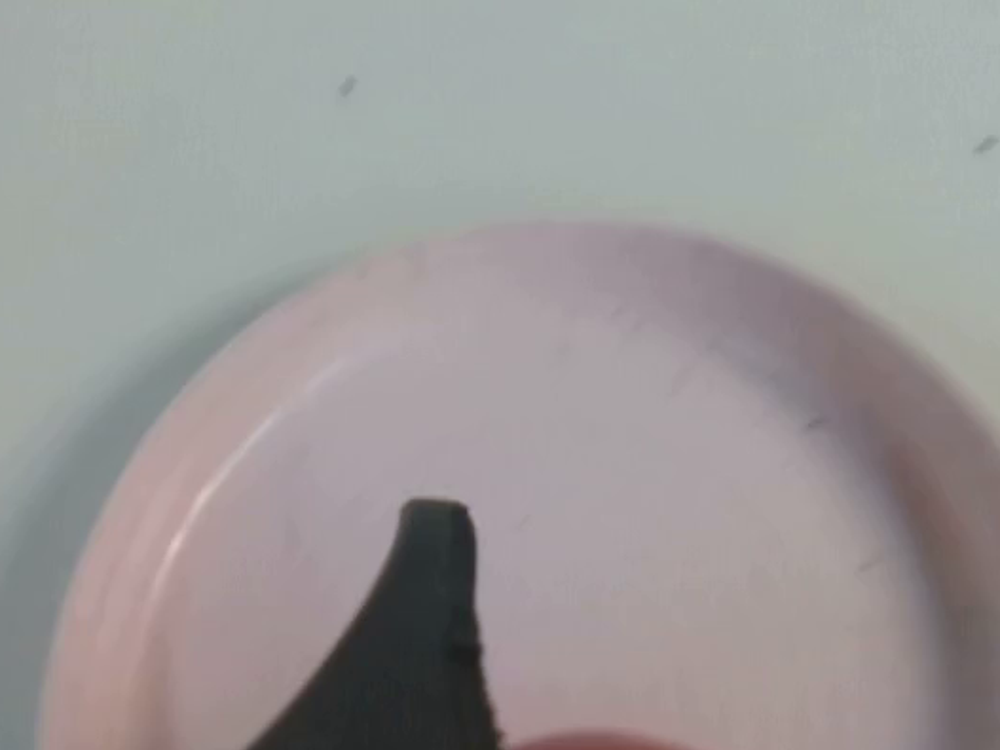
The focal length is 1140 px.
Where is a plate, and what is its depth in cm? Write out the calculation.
Position in the image: (646, 449)
Edge pixels: (520, 225), (520, 743)
Size in the image = 743 − 225 = 518 px
Actual size ≈ 11.2 cm
Depth = focal length × actual size / size in the image = 1140 × 11.2 / 518 = 24.6 cm
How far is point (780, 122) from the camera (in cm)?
29.0
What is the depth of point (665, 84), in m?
0.298
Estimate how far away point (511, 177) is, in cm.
28.7
